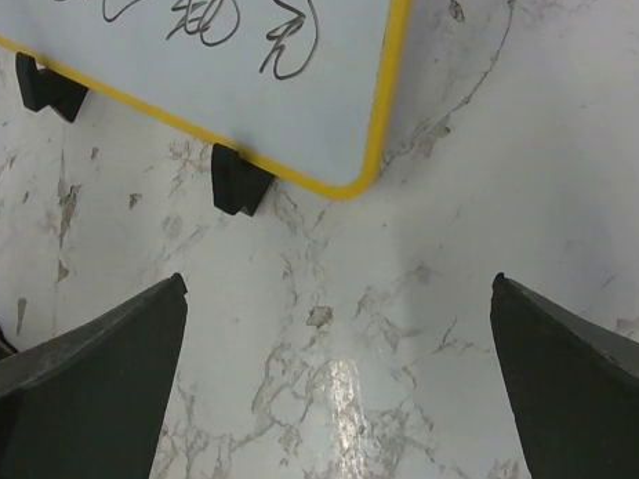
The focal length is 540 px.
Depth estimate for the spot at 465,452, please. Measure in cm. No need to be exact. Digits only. 21
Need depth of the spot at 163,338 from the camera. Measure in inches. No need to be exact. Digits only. 5
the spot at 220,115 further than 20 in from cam no
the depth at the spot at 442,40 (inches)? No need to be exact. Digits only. 9
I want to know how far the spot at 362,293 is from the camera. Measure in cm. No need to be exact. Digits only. 24
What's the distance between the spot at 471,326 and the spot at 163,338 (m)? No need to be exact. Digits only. 0.13
